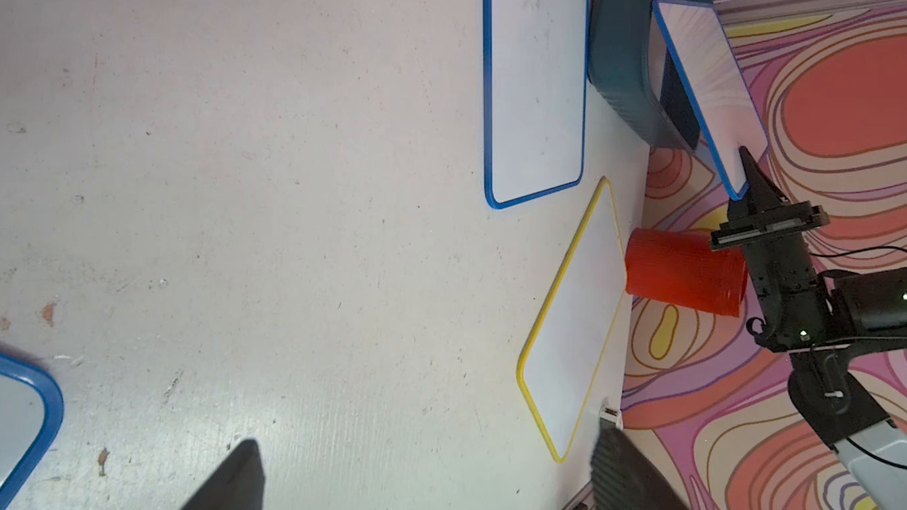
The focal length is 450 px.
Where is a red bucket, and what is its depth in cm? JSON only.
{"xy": [683, 273], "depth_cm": 66.0}
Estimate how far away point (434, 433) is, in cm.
35.8
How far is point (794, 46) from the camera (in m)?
0.702
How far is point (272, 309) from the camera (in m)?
0.236
